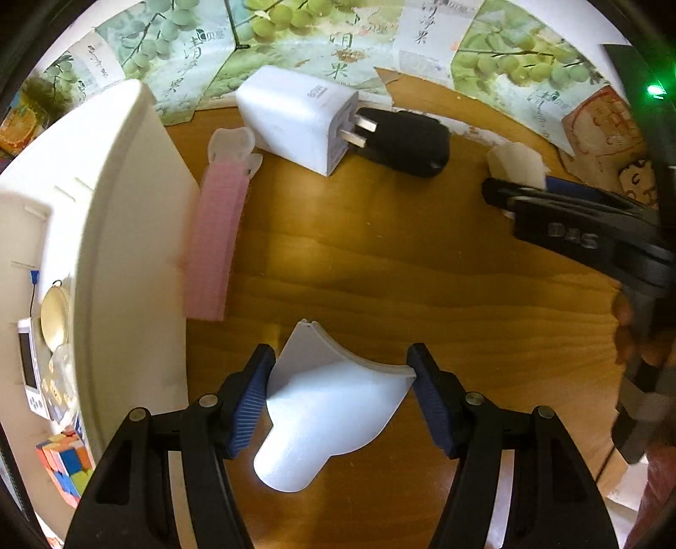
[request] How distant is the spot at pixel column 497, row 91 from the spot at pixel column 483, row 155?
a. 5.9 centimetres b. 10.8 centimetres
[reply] b
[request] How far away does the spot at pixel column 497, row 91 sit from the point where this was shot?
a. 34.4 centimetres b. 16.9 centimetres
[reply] b
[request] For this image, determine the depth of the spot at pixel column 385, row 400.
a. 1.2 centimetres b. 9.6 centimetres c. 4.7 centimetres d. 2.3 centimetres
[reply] b
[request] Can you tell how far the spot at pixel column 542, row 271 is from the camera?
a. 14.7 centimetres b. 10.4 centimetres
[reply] a
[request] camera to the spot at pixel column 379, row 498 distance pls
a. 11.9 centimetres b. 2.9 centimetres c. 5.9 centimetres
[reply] a
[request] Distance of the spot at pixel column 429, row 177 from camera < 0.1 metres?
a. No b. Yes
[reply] a
